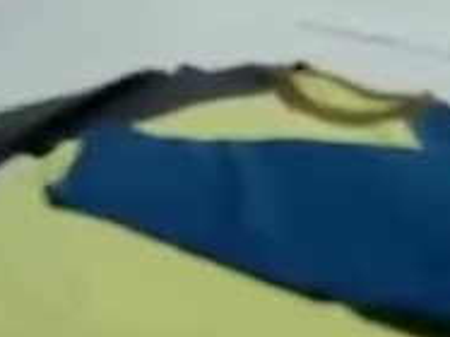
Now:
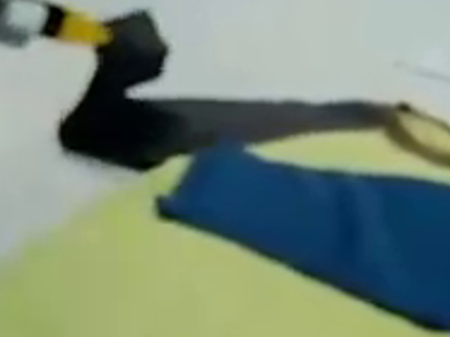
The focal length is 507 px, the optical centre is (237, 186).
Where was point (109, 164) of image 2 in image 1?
[12, 154]
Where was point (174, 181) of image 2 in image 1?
[64, 167]
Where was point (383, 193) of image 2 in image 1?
[273, 159]
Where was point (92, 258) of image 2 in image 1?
out of view
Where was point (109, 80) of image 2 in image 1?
moved
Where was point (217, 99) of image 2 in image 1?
[115, 79]
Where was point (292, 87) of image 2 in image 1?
[189, 57]
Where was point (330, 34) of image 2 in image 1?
[234, 0]
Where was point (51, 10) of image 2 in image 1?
moved
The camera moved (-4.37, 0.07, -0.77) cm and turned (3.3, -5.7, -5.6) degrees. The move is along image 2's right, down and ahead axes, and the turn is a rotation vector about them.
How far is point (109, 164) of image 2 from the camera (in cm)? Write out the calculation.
In image 1: (12, 154)
Lens distortion: too large to triangulate
Depth ≈ 44.5 cm
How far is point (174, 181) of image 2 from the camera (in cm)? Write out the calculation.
In image 1: (64, 167)
Lens distortion: too large to triangulate
Depth ≈ 40.0 cm
